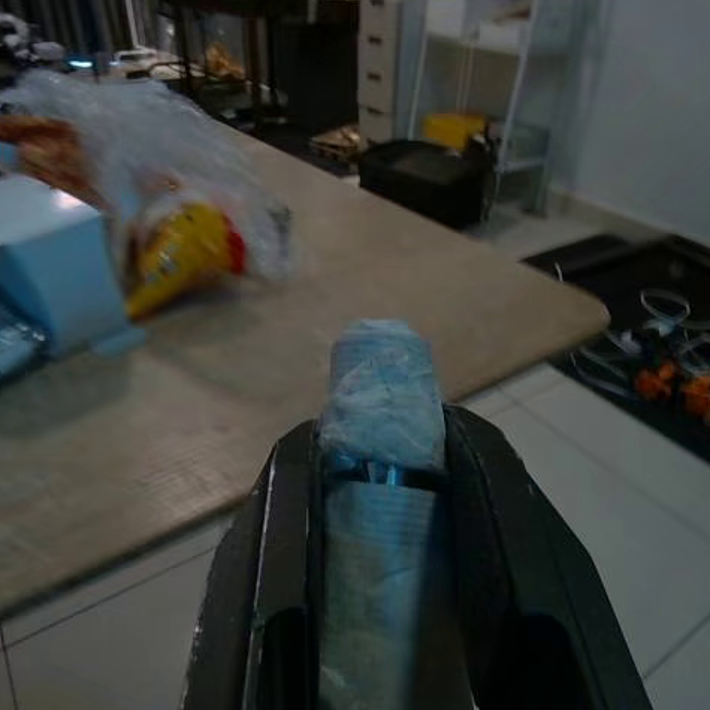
**With axes x right, y down, z forward, give the vector in metres that goes from the camera to the crumpled blue-white wrapper.**
(0.007, 0.007, 0.098)

